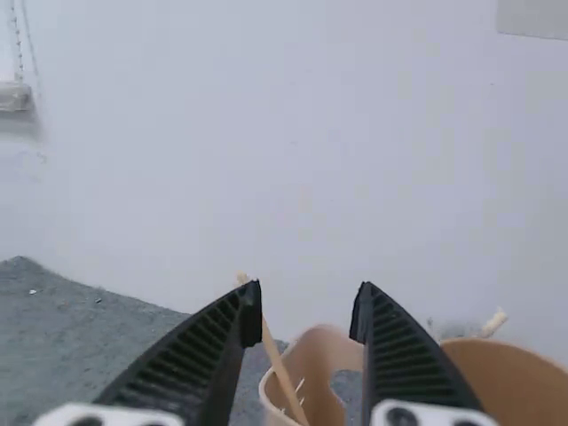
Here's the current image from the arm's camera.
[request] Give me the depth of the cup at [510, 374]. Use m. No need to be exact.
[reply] 0.20 m
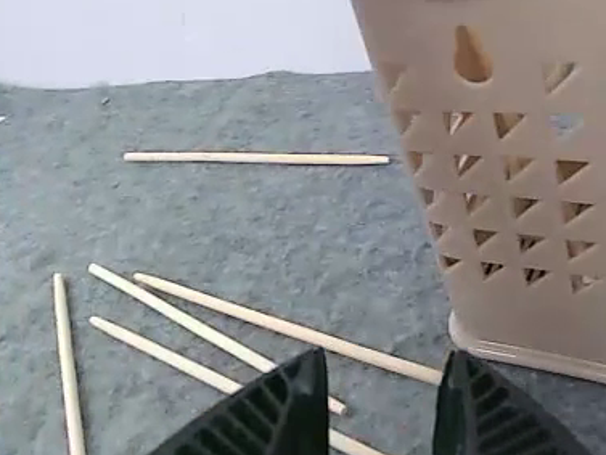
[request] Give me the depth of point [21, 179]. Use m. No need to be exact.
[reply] 0.54 m
